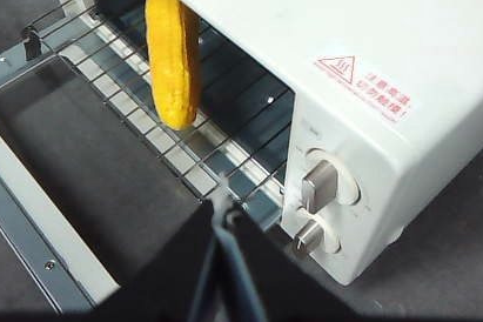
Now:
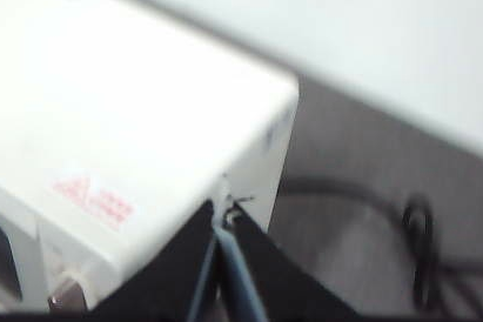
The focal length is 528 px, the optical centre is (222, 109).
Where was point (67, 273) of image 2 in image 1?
[323, 155]
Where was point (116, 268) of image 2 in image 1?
[393, 164]
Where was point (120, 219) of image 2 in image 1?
[396, 108]
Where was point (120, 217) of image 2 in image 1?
[396, 107]
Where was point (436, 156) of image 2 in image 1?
out of view
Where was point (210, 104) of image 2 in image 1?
out of view
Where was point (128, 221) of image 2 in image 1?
[406, 113]
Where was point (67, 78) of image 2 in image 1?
out of view
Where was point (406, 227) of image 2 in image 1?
out of view
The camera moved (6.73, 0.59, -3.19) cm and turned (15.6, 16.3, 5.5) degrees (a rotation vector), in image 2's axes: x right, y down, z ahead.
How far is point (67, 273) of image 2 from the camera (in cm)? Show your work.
In image 1: (323, 155)
Lens distortion: small
Corrected for the turn = (323, 155) rotated by (-15.6, -16.3, -5.5) degrees = (184, 303)
Parallax in x = 184 - 67 = 117 px
Pixels from centre = 184 - 222 = -38 px
Depth = (focal length · move right - pixels from centre · move ahead) / parallax = (528 · 6.73 - (-38) · (-3.19)) / 117 = (3553.44 - 121.22) / 117 = 3432.22 / 117 = 29.3 cm
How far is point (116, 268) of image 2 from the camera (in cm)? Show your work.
In image 1: (393, 164)
Lens distortion: small
Corrected for the turn = (393, 164) rotated by (-15.6, -16.3, -5.5) degrees = (254, 301)
Parallax in x = 254 - 116 = 138 px
Pixels from centre = 254 - 222 = 32 px
Depth = (focal length · move right - pixels from centre · move ahead) / parallax = (528 · 6.73 - 32 · (-3.19)) / 138 = (3553.44 - (-102.08)) / 138 = 3655.52 / 138 = 26.5 cm
